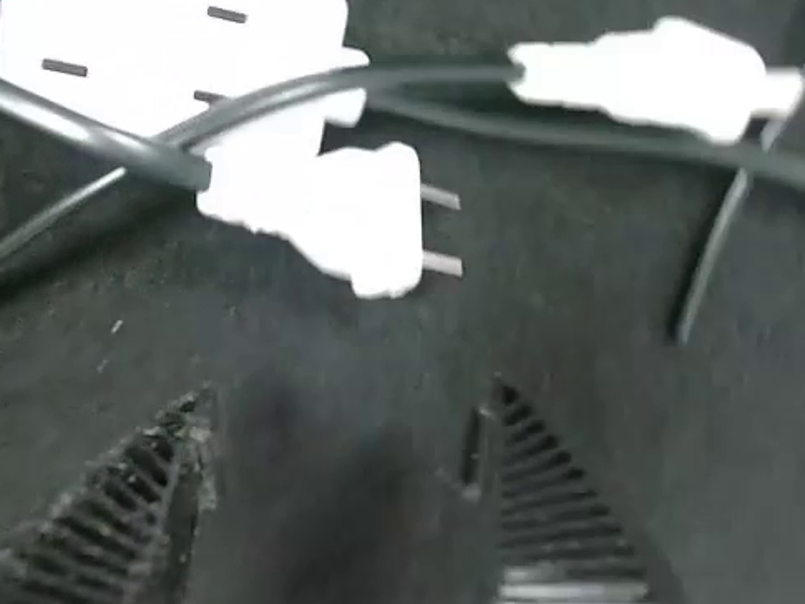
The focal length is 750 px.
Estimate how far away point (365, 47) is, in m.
0.133
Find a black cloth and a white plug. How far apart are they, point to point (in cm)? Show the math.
Black cloth: at (145, 302), depth ≈ 13.8 cm
White plug: at (684, 75), depth ≈ 12.8 cm
Difference across the image ≈ 10.1 cm
Depth difference = 13.8 − 12.8 = 1.0 cm
Straight-line distance = √(difference across the image² + depth difference²) = √(10.1² + 1.0²) = 10.1 cm
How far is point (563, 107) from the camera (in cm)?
14.3
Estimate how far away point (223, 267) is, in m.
0.139
